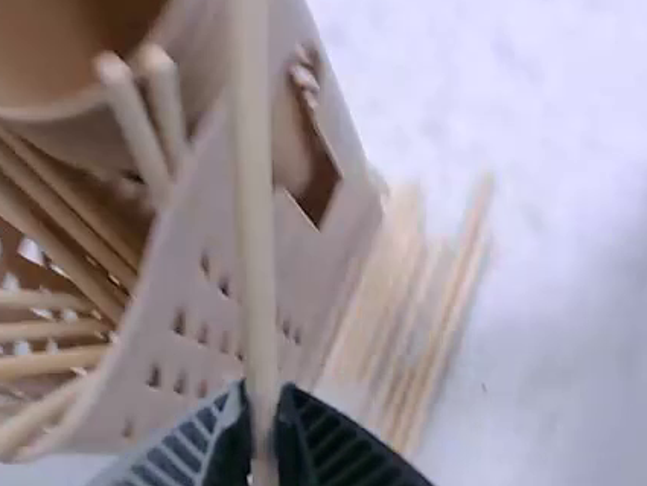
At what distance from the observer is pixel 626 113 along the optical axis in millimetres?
293

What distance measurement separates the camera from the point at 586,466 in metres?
0.26

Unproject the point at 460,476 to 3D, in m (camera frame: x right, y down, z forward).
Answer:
(0.054, 0.093, 0.276)

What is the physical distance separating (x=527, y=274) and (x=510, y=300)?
0.01 metres

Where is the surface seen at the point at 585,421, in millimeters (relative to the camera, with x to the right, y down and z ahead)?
(99, 68, 267)

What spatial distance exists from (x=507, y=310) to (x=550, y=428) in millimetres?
49

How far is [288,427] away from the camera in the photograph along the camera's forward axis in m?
0.12

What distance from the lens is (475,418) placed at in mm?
279

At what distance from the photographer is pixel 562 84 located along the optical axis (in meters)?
0.30

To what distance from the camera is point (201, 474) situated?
104mm

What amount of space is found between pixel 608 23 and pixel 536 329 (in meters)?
0.13

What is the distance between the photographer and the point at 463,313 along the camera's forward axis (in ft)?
0.96

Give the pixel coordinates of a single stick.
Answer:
(251,145)

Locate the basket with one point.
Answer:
(206, 329)

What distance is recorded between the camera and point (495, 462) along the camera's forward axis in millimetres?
271

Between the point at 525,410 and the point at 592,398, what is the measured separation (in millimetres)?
25
